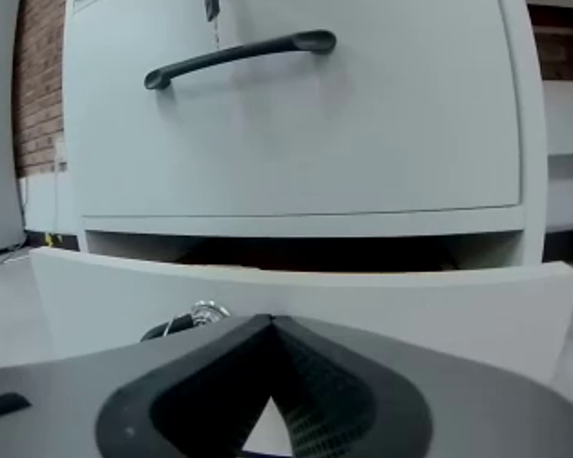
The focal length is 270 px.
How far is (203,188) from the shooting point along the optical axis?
15.9 centimetres

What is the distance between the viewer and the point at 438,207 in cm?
13.2

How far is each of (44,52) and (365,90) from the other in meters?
1.526

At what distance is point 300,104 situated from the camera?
134mm

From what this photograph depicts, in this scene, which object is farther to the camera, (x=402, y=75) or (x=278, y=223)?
(x=278, y=223)

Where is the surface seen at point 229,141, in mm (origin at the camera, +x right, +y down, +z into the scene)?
(-32, -49, 148)

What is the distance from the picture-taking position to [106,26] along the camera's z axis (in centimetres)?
14.6

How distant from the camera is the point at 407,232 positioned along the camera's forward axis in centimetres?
13.9

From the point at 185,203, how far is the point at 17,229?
148.8 cm

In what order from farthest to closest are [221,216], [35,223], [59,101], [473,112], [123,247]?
1. [35,223]
2. [59,101]
3. [123,247]
4. [221,216]
5. [473,112]

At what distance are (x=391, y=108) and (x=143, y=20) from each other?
0.168 m

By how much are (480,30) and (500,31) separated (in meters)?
0.011

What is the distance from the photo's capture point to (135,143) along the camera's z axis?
0.163 metres

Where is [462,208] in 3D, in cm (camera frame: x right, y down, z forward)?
(9.0, -0.8, 12.9)

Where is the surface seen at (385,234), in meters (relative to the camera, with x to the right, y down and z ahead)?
(0.052, 0.004, 0.142)

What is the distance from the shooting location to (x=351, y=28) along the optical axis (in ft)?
0.382

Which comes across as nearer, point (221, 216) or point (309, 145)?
point (309, 145)

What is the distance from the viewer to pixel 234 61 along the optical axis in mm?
122

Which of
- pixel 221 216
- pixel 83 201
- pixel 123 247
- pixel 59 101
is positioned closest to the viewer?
pixel 221 216

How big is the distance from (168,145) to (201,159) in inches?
1.01

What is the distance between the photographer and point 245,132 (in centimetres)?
14.4

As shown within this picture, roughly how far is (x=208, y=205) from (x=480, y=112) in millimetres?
156

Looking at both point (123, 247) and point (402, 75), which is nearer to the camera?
point (402, 75)
